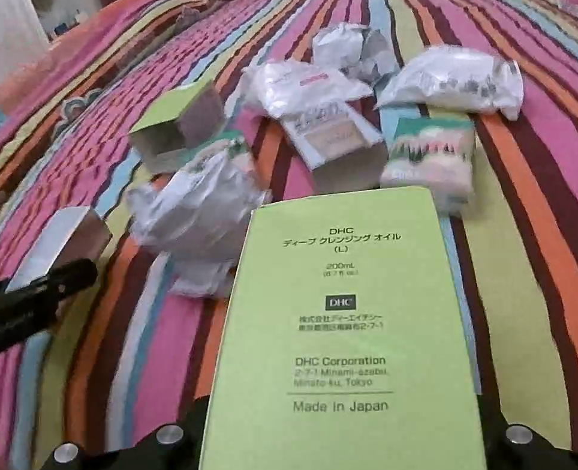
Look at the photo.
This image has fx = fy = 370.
Find the depth of point column 256, row 6. (in inches) Leave out the unit.

34.2

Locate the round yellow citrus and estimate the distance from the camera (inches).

not in the image

Measure the light green DHC box at column 342, row 355 to point column 297, row 102, straight line. (in inches) Leave out the unit.

8.5

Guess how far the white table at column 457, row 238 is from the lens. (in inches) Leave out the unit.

not found

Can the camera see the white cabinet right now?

no

whats closer to the camera point column 526, row 89 or point column 448, row 370

point column 448, row 370

